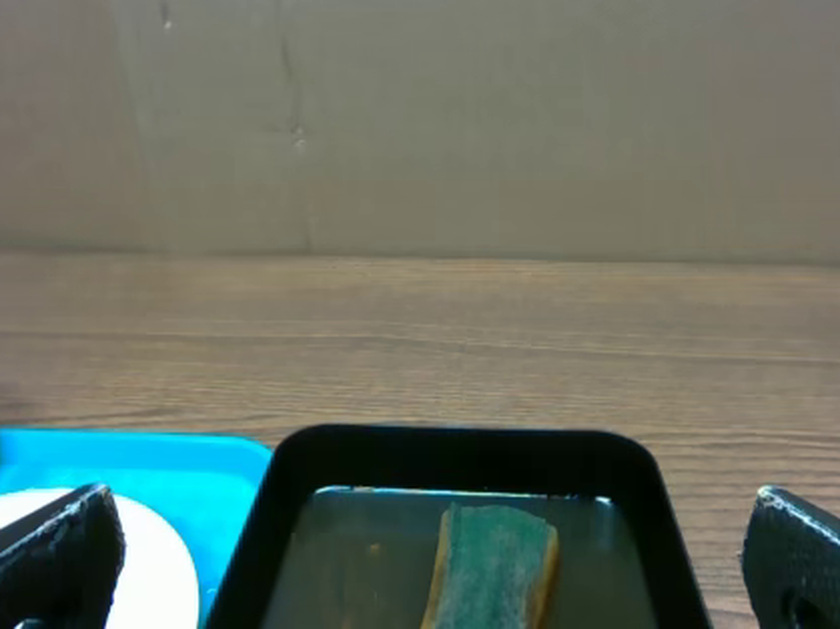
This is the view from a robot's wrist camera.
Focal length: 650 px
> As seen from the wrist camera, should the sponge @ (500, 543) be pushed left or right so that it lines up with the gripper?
left
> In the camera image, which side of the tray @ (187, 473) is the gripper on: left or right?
right
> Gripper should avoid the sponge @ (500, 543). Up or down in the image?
up
